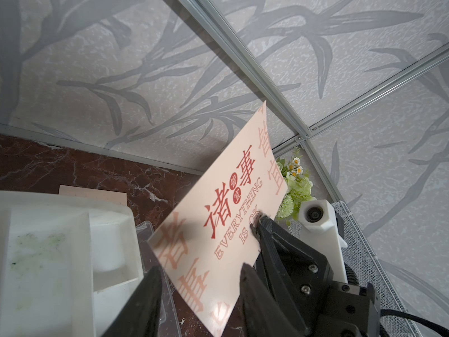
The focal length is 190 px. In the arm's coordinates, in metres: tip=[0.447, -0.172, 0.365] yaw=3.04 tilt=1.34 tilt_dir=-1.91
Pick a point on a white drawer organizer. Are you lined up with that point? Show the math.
White drawer organizer: at (37, 262)
Where the gripper would land if lowered straight down: (178, 281)
Gap right in the picture: about -0.052 m
Gap up in the picture: about 0.028 m
Picture right, in the arm's axes = (cos(yaw), sin(yaw)) = (cos(3.04), sin(3.04)) = (-0.995, 0.101)
Picture up, in the arm's axes = (-sin(yaw), cos(yaw)) = (-0.101, -0.995)
Move = gap right * picture right + gap up * picture up = -0.052 * (-0.995, 0.101) + 0.028 * (-0.101, -0.995) = (0.049, -0.033) m
Goal = tip + move = (0.447, -0.172) + (0.049, -0.033) = (0.496, -0.205) m
Distance to move = sqrt(0.049^2 + (-0.033)^2) = 0.059 m
Lined up (within 0.02 m)? 0.059 >= 0.02, so no
